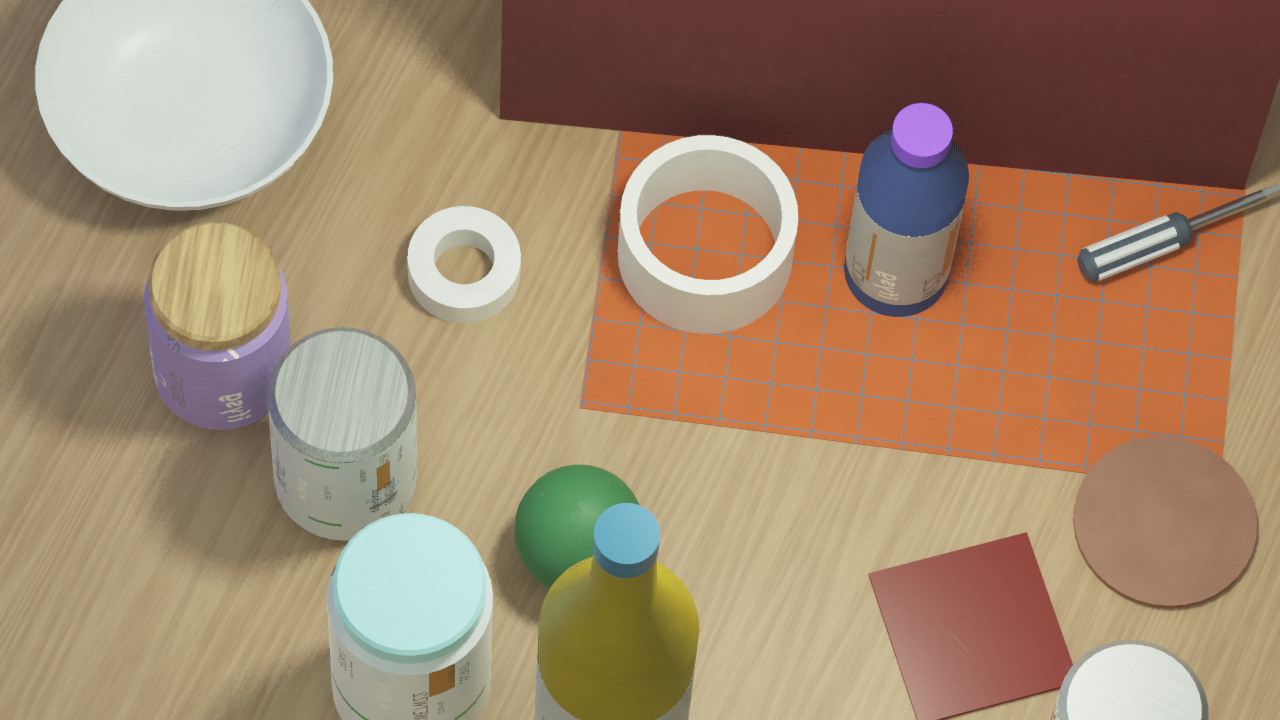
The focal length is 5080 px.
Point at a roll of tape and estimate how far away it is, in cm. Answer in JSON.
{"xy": [725, 176], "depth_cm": 268.7}
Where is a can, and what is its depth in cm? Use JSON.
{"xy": [342, 431], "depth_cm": 252.1}
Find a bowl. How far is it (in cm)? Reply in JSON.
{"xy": [183, 94], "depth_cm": 271.4}
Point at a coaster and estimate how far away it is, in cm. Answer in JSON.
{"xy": [1165, 522], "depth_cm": 263.0}
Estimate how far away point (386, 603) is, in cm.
244.9
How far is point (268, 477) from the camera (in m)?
2.628
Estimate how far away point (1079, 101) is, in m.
2.642
